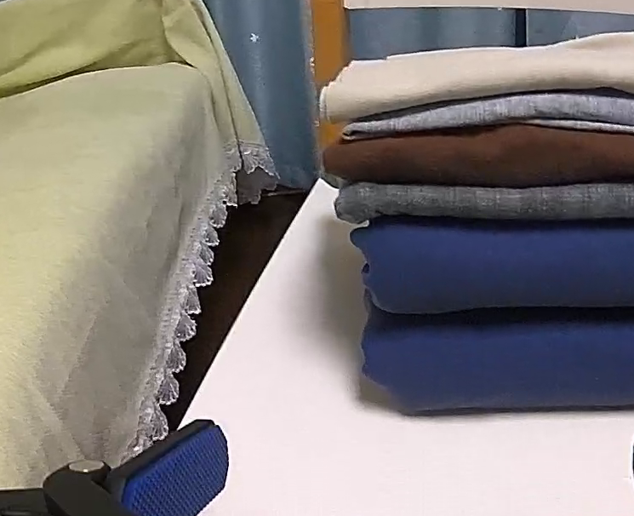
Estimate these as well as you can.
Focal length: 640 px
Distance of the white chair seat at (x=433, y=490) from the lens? 28.4 cm
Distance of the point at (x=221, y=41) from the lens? 114.2 cm
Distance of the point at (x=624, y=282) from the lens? 25.8 cm
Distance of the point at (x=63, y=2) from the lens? 104.2 cm
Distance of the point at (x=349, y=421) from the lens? 33.1 cm
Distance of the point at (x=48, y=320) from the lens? 52.1 cm
